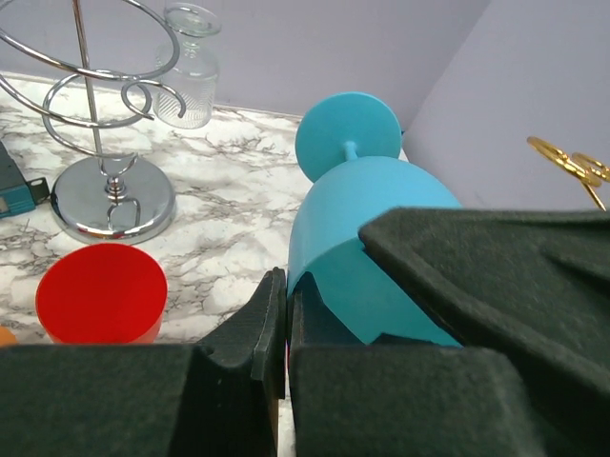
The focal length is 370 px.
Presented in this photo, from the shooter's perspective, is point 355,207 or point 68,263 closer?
point 355,207

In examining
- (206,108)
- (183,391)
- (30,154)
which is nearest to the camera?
(183,391)

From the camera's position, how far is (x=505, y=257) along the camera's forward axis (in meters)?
0.069

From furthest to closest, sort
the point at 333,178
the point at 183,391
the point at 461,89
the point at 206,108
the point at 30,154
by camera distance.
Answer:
the point at 461,89
the point at 30,154
the point at 206,108
the point at 333,178
the point at 183,391

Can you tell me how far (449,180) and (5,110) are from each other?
739 millimetres

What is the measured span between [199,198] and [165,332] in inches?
8.15

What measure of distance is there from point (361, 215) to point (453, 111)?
695mm

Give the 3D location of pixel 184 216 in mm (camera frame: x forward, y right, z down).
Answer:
(520, -172, -23)

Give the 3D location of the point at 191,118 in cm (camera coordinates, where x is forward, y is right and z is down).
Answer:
(43.0, -13.5, -13.2)

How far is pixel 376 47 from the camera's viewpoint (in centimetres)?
66.8

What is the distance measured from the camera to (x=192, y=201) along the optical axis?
0.540 metres

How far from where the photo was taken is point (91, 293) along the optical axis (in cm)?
28.4

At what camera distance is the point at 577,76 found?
1.662ft

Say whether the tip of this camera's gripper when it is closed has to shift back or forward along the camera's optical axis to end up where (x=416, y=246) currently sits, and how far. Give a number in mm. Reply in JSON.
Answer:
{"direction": "back", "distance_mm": 74}

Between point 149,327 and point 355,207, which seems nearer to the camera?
point 355,207

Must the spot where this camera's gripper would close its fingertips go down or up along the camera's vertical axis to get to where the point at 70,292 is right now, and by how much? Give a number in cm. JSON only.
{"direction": "down", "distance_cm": 2.5}

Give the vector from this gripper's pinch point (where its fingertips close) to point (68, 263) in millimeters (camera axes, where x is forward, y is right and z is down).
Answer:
(122, -169, 3)

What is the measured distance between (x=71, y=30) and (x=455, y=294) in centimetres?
68.6

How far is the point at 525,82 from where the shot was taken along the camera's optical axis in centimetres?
57.8

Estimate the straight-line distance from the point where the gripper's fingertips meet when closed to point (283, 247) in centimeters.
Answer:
39.6

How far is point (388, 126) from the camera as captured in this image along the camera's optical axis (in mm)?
256

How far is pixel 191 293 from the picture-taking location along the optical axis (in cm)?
45.8

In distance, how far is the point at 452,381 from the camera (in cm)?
3.2

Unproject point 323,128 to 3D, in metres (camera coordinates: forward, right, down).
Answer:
(0.257, 0.011, -0.072)

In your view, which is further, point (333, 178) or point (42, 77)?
point (42, 77)

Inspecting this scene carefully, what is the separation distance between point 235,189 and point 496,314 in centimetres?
54.3

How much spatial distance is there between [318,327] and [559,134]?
58.9cm
